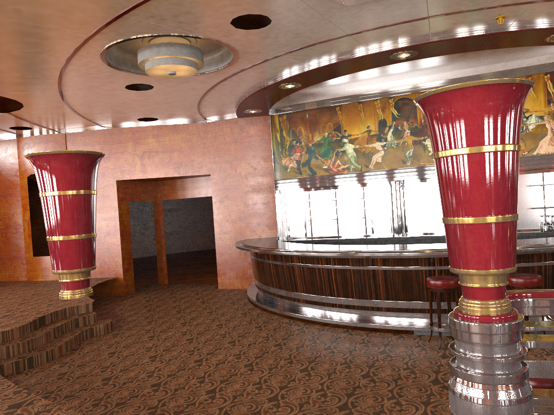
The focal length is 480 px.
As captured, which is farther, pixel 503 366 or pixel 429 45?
pixel 429 45

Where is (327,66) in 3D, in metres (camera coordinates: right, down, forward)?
(0.68, -2.02, 6.55)

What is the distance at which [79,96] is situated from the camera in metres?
7.56

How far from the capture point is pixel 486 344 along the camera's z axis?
1567 mm

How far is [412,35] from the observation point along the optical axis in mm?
5721

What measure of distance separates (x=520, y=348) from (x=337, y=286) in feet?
16.1

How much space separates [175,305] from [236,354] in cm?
350

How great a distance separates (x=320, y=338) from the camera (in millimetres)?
5963

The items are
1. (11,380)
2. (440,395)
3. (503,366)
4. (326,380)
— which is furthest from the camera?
(11,380)

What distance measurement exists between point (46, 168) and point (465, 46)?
5448 mm

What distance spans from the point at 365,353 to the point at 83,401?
2887 millimetres

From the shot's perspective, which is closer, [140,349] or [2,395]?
[2,395]

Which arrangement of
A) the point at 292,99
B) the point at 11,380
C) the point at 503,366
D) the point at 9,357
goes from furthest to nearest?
the point at 292,99 > the point at 9,357 > the point at 11,380 > the point at 503,366

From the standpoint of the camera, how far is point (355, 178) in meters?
9.16

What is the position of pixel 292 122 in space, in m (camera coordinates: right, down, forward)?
(0.32, -1.85, 9.68)

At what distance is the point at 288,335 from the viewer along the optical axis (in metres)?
6.19

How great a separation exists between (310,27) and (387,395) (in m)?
3.82

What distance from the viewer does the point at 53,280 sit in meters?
10.3

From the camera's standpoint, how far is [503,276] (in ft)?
5.26

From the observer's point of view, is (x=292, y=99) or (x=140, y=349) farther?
(x=292, y=99)

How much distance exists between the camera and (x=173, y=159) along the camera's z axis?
1017 centimetres

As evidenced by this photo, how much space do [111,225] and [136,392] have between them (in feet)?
20.4

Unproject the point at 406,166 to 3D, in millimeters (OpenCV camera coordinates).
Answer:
(2361, -869, 8779)
